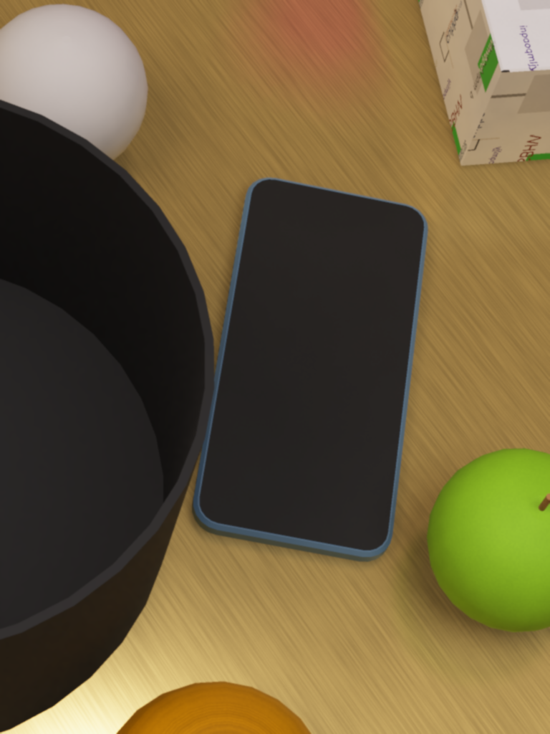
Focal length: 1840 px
Operator: Do you think the point at 27,651 or the phone at 314,372 is closer to the camera?
Robot: point at 27,651
Operator: Do you think the point at 354,25 or the ball at 75,73 is closer to the camera?
Robot: ball at 75,73
Operator: Camera distance of the point at 264,394 (cm)? Just the number.
Robot: 70.3
Operator: From this vantage point, how far off is the point at 122,513 (cm)? Just the number.
Robot: 67.7
Operator: How far into the scene is the point at 99,182, counting from the camera (cm)? Just the number.
Robot: 62.4
Operator: please estimate depth for the point at 61,213
[cm] Just the number.
Robot: 65.6
Operator: Can you tell how far the point at 20,134 is from the camera (cm)? Just the number.
Robot: 62.6
